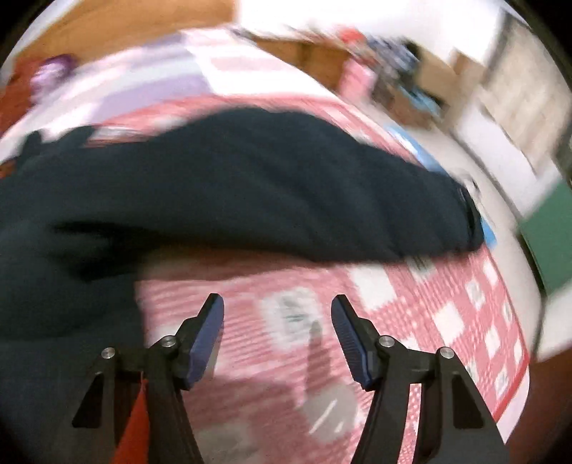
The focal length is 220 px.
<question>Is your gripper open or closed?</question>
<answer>It is open.</answer>
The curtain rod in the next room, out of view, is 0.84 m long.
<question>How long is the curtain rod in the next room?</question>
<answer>The curtain rod in the next room is 0.84 m long.</answer>
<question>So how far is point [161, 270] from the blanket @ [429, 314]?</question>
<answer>Roughly 242 mm</answer>
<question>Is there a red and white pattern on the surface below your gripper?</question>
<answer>Yes, the surface has a red and white pattern.</answer>
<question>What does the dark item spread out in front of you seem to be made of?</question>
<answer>It seems to be made of soft fabric.</answer>
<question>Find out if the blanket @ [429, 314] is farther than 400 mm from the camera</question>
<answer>Nope</answer>
